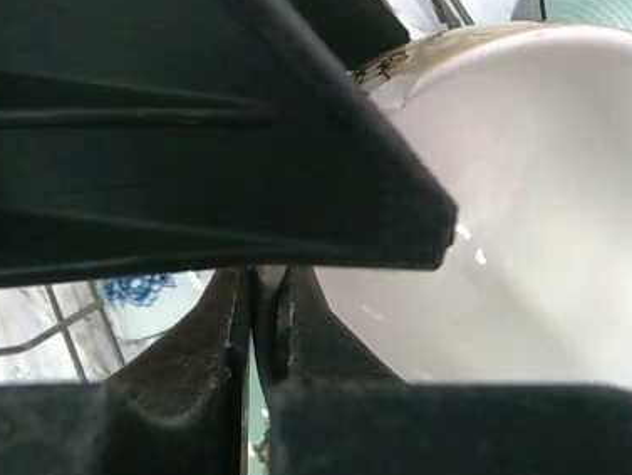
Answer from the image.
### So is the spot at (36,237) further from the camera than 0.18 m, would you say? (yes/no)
no

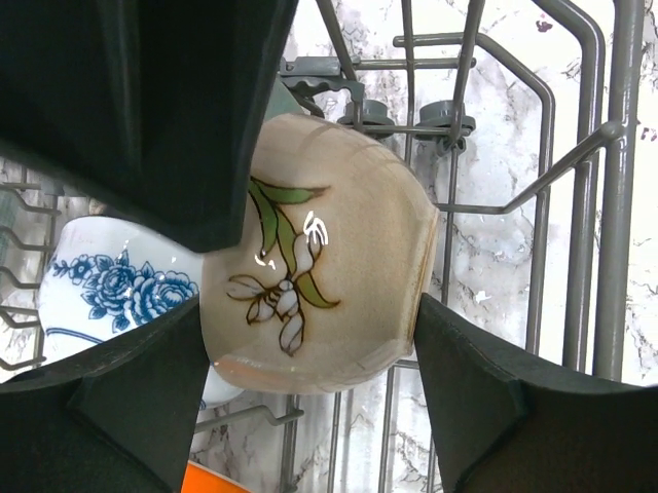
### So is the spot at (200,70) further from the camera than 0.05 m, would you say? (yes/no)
yes

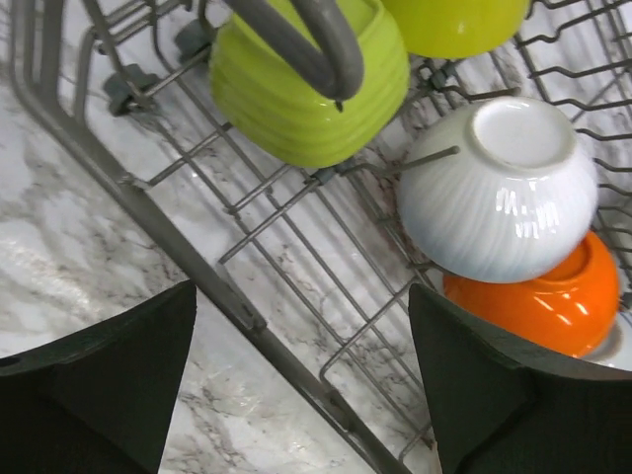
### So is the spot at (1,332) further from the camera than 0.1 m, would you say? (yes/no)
yes

